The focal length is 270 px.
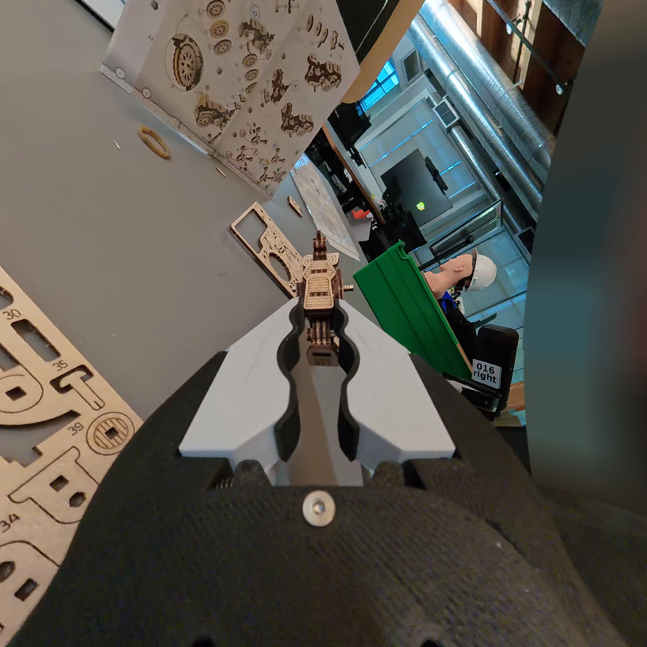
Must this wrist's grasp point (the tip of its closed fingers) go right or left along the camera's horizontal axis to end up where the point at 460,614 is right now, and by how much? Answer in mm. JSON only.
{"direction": "right", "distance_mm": 20}

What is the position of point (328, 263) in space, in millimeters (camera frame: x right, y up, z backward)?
(3, 35, -160)

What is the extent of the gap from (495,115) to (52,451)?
19.933 ft

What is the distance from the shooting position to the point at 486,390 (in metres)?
0.33

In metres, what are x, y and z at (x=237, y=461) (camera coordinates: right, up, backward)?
(-0.020, -0.032, -0.063)

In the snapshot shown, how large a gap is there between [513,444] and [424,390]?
7.909 feet

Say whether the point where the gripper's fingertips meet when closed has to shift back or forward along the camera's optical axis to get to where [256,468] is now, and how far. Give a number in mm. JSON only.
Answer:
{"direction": "back", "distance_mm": 93}

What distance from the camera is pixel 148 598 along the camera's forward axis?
4.0cm

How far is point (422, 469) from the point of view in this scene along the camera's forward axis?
6.0 centimetres

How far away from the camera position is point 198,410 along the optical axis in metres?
0.07

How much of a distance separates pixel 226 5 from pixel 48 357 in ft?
0.79

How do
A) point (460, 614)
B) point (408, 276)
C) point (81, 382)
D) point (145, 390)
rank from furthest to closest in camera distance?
point (408, 276)
point (145, 390)
point (81, 382)
point (460, 614)

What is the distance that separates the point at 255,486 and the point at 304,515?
13 mm

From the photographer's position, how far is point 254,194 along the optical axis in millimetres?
299

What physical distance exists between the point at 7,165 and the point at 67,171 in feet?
0.07

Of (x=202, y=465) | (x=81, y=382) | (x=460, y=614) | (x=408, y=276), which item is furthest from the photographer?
(x=408, y=276)

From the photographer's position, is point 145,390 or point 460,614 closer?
point 460,614

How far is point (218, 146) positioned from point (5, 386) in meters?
0.25

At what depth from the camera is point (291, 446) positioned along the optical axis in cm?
7.6

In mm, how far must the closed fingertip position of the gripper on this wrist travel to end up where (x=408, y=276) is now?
356

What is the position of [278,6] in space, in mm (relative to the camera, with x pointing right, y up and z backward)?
(-33, 233, -200)

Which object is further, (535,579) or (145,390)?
(145,390)

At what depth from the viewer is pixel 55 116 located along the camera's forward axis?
13.5 centimetres

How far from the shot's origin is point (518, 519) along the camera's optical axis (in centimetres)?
5.2

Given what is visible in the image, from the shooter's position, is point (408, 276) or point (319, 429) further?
point (408, 276)

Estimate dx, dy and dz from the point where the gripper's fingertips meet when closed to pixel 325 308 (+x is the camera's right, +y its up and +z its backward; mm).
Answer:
(1, -7, 19)

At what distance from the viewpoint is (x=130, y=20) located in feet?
0.55
